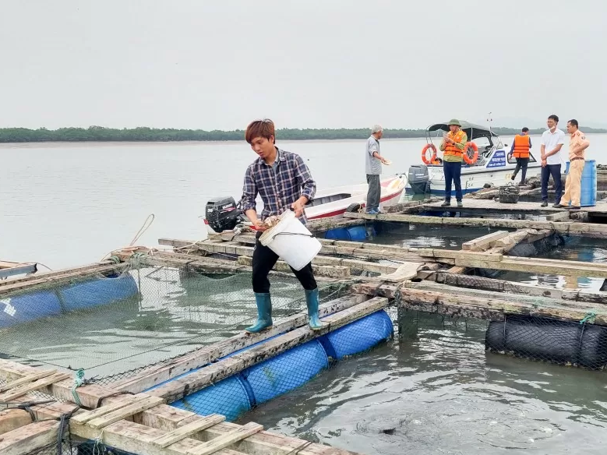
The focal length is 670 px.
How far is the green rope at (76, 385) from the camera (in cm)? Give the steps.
Edges: (81, 368), (75, 403)
Physical size ≈ 23.7 cm
Apparent size = √((81 − 75)² + (403 − 368)²) = 36 px
Distance = focal length × physical size ÷ apparent size = 670 × 23.7 ÷ 36 = 441.1 cm
